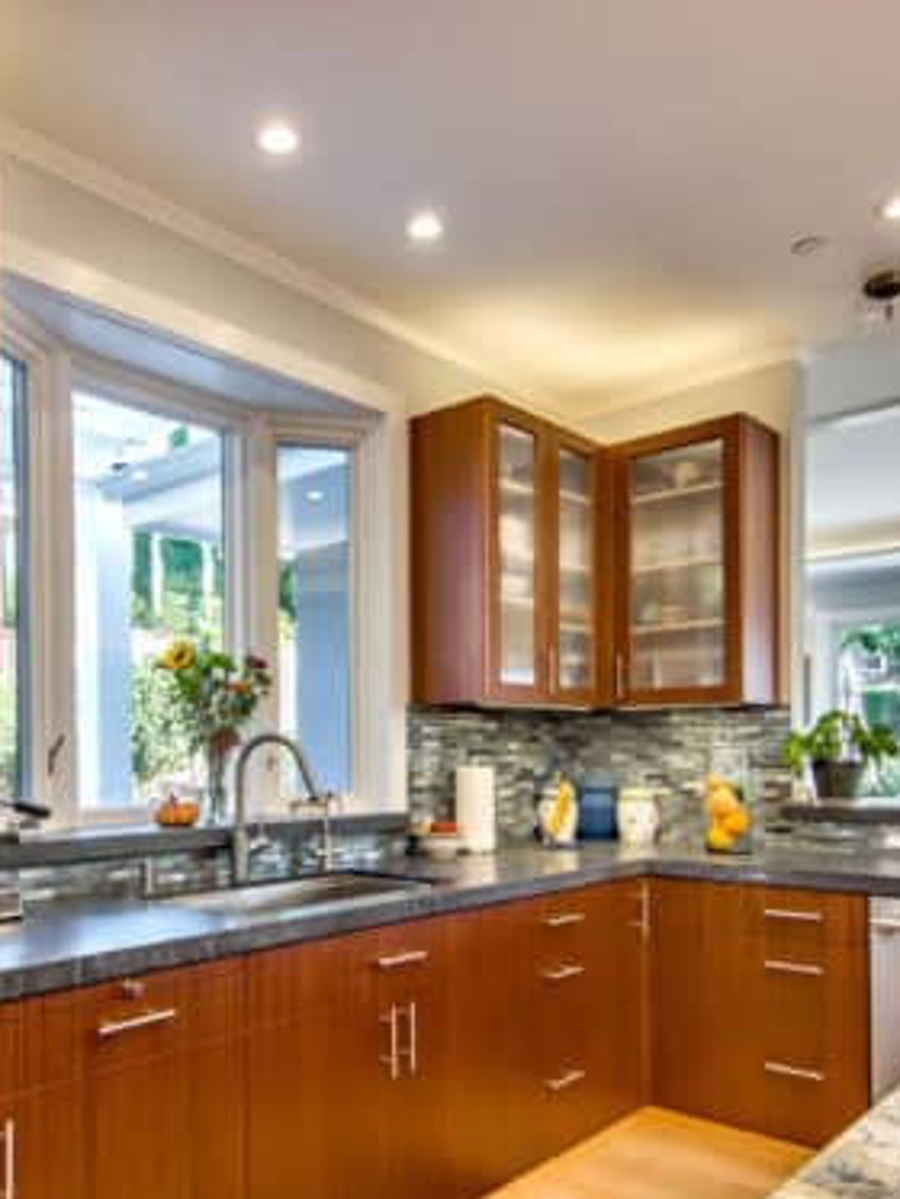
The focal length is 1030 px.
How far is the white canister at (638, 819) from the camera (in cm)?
370.1
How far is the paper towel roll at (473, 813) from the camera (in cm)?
334.4
